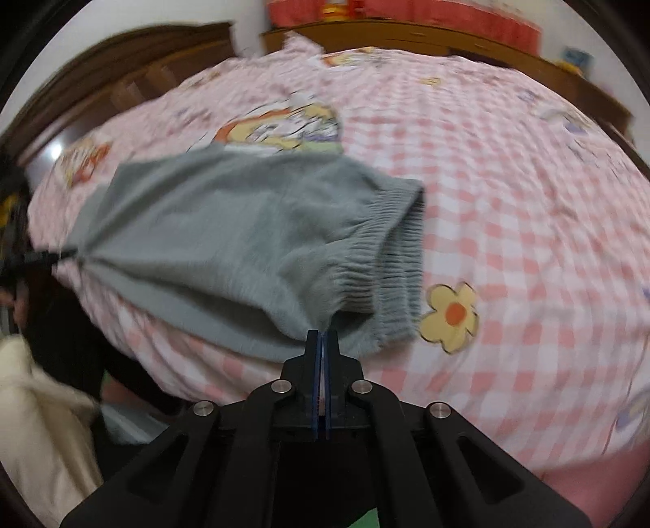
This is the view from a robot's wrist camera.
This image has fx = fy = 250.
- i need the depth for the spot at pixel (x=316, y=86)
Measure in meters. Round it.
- The camera is 0.42m from the spot at pixel (x=316, y=86).
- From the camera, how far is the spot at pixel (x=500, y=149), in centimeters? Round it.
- 26cm from the camera.
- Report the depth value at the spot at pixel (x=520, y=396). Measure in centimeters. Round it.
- 11cm.
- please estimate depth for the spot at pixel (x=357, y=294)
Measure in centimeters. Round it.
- 14cm, roughly.
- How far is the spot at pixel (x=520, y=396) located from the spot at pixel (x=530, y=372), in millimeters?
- 18mm or so.
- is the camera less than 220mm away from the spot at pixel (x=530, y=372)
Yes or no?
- Yes.
